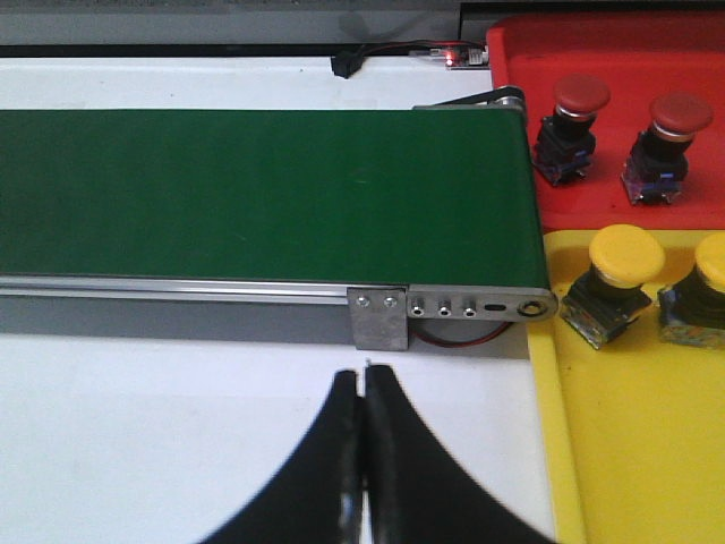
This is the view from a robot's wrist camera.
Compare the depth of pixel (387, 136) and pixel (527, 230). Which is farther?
pixel (387, 136)

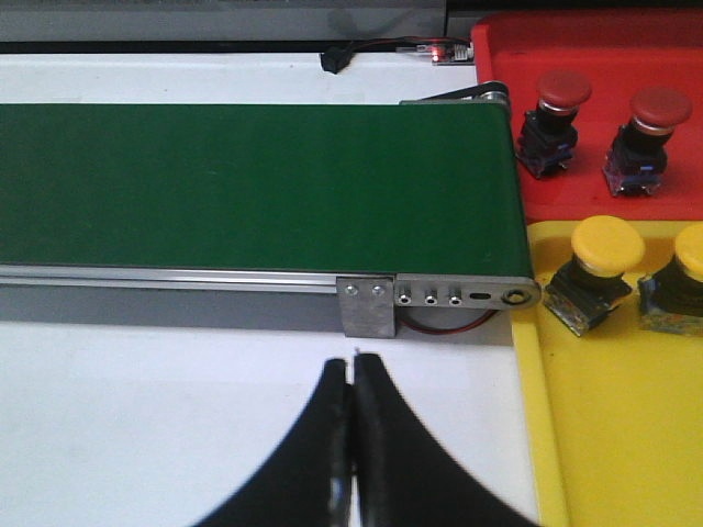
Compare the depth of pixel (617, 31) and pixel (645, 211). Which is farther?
pixel (617, 31)

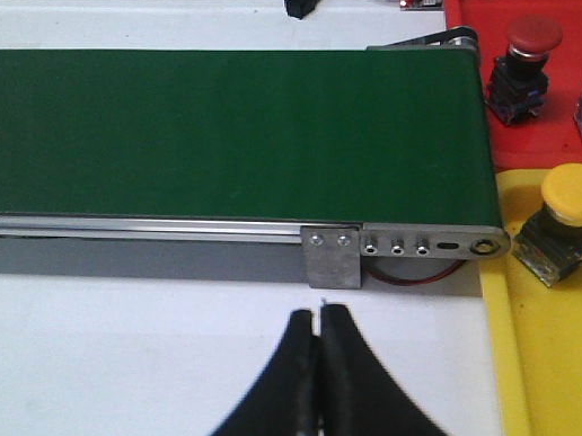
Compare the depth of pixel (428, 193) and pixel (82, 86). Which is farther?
pixel (82, 86)

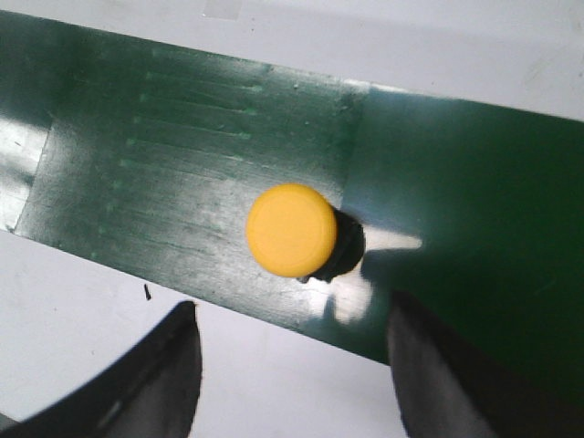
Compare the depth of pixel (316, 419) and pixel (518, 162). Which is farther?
pixel (316, 419)

